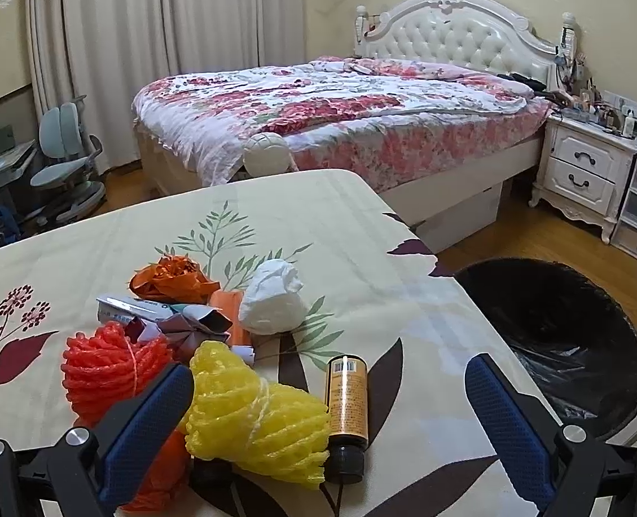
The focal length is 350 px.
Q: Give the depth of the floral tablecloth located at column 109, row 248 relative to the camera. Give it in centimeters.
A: 34.7 cm
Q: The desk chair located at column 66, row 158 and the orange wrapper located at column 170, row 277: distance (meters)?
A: 2.493 m
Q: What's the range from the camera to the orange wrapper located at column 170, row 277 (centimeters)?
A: 23.9 cm
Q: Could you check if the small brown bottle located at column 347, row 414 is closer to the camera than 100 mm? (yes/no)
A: no
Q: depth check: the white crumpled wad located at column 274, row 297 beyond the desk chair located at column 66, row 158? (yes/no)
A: no
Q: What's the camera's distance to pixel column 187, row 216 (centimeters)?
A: 38.9 cm
